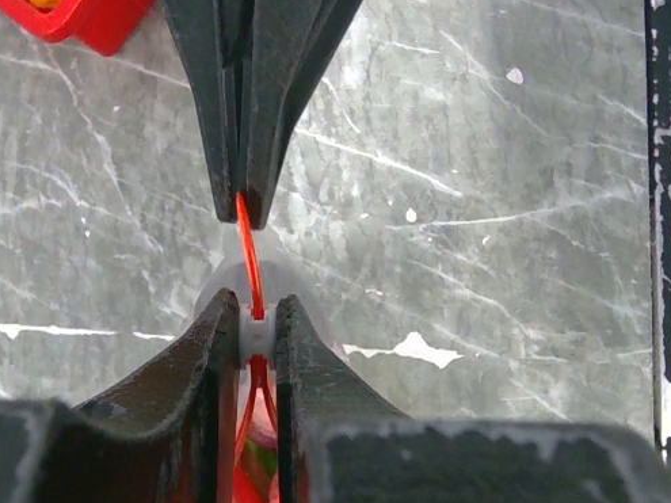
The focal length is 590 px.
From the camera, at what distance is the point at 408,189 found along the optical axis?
371 millimetres

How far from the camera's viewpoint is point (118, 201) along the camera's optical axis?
0.404 meters

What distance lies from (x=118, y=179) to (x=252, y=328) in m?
0.324

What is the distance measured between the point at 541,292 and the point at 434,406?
9.2 centimetres

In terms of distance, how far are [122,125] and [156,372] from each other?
0.358 m

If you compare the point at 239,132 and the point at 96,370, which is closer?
the point at 239,132

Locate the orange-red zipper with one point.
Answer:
(251, 255)

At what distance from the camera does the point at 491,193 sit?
1.190 feet

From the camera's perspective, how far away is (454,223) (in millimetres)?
364

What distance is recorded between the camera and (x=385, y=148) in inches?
14.82

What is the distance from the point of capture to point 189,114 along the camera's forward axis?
1.318 feet

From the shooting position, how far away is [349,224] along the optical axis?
375 mm

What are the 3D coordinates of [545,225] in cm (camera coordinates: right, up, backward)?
(12.3, 1.5, -35.6)

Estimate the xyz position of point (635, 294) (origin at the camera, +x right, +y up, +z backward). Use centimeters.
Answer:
(16.8, -2.4, -34.4)

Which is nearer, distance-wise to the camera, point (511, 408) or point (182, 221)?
point (511, 408)

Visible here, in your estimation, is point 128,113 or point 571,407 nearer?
point 571,407

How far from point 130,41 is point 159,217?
0.136m

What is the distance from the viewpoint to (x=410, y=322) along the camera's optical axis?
0.363 m
